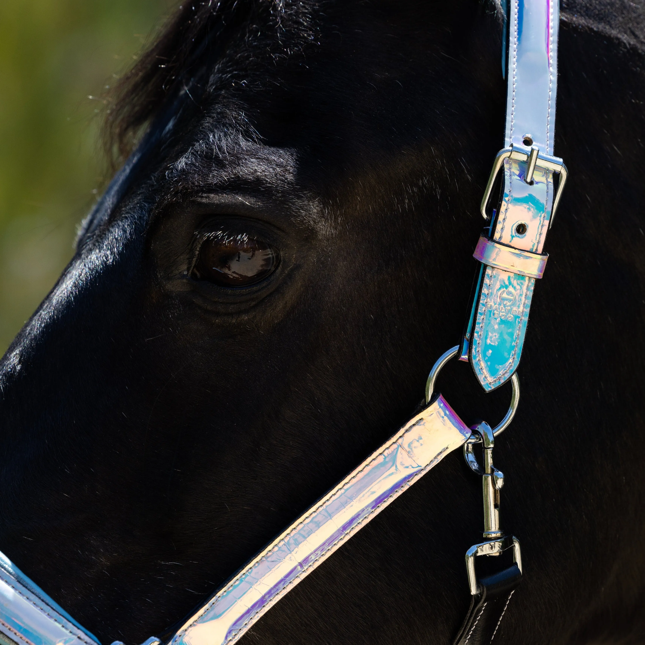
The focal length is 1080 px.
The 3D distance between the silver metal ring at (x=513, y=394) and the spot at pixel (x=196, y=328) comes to 0.177 m.
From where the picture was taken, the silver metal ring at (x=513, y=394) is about 0.596 m away.
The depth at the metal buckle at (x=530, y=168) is 0.580 m.
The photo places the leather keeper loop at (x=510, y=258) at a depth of 0.581 m.
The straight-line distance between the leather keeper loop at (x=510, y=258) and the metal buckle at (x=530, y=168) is 0.049 m.
